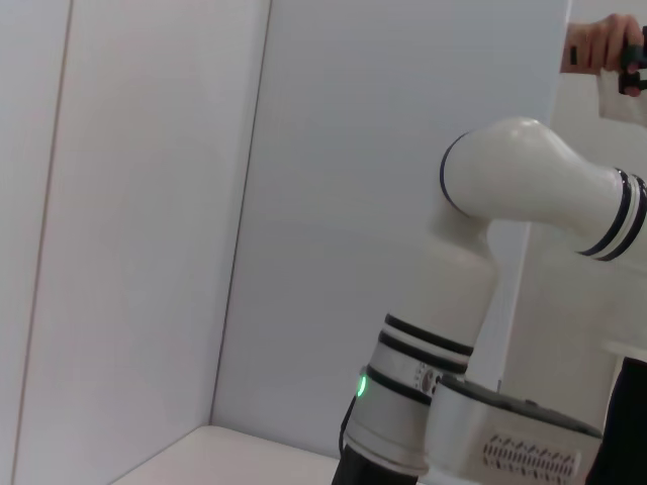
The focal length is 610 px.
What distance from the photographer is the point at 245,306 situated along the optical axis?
0.865m

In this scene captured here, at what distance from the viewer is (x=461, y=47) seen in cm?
77.4

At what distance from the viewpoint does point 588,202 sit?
1.336ft

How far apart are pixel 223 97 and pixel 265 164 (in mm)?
122

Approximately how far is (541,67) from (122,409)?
632mm

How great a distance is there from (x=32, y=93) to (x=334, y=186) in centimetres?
42.9

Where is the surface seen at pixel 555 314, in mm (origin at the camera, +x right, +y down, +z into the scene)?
(625, 183, 1624)

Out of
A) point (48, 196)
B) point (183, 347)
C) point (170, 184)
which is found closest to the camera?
point (48, 196)

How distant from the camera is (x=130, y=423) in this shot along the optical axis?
690 mm

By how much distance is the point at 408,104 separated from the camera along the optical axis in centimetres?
79.3

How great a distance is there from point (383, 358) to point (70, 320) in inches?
11.42

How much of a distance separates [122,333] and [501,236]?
0.473 metres

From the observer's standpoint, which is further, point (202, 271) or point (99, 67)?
point (202, 271)

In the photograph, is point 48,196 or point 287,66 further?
point 287,66

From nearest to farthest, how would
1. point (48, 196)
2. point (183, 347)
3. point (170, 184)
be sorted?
1. point (48, 196)
2. point (170, 184)
3. point (183, 347)

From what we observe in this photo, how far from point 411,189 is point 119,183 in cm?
37.8

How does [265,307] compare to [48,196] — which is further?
[265,307]

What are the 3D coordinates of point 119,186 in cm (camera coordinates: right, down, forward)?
(-18.7, -5.6, 58.8)

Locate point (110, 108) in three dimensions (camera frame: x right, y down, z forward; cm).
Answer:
(-18.4, -12.3, 55.6)

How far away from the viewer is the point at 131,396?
26.83 inches

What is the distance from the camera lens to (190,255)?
74.5 cm

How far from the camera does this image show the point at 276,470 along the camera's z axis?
0.780 m

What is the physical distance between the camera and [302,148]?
0.826 m
